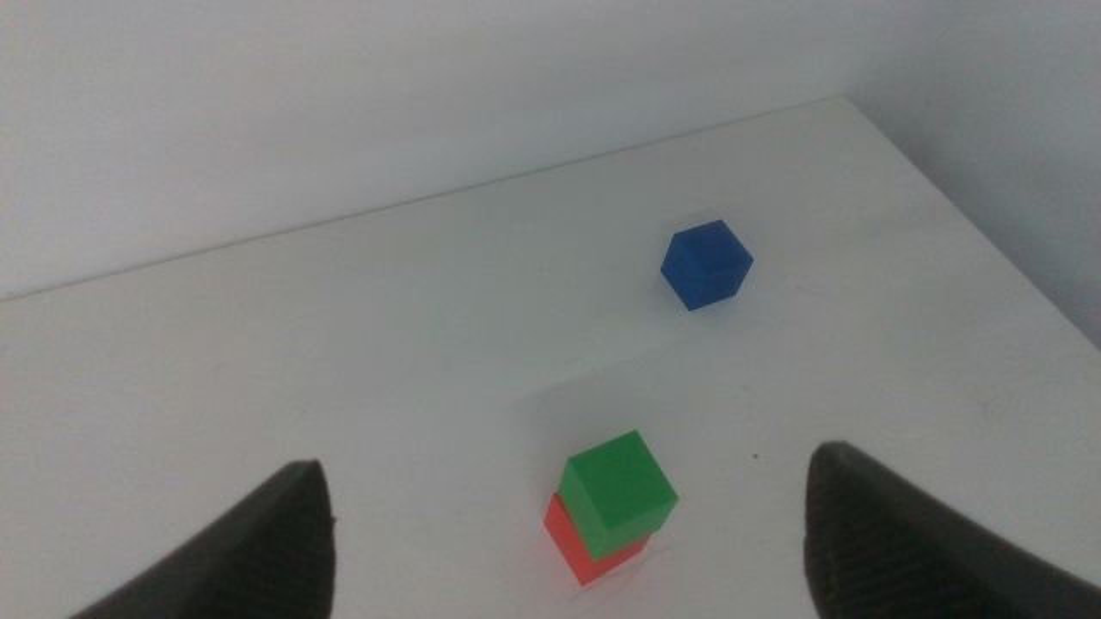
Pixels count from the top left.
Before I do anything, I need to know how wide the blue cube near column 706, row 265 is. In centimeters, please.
That'd be about 7.0 centimeters.
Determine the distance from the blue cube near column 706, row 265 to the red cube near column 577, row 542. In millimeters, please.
Roughly 257 millimeters in a straight line.
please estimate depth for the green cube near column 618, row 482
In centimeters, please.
Maybe 46.2 centimeters.
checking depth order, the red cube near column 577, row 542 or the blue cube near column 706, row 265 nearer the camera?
The red cube.
